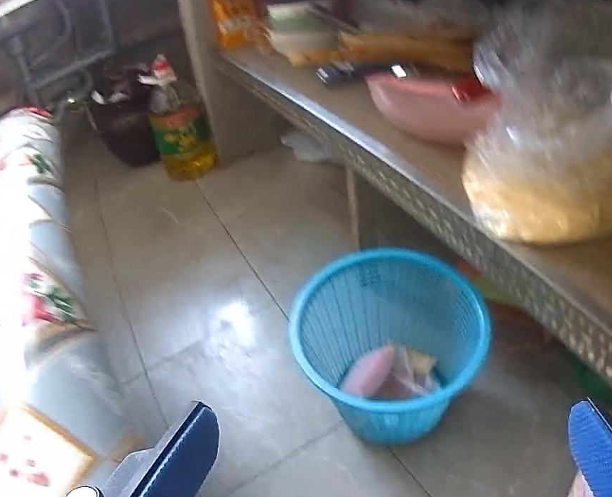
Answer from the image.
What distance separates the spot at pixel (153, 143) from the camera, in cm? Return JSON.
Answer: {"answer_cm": 127.7}
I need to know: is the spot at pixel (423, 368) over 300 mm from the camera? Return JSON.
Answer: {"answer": true}
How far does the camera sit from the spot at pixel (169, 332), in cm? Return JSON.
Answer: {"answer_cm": 84.6}
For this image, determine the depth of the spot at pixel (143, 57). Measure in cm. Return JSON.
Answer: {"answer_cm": 141.5}
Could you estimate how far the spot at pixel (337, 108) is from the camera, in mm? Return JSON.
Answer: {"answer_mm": 653}
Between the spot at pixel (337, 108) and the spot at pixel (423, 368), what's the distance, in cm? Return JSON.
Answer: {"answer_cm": 42.5}
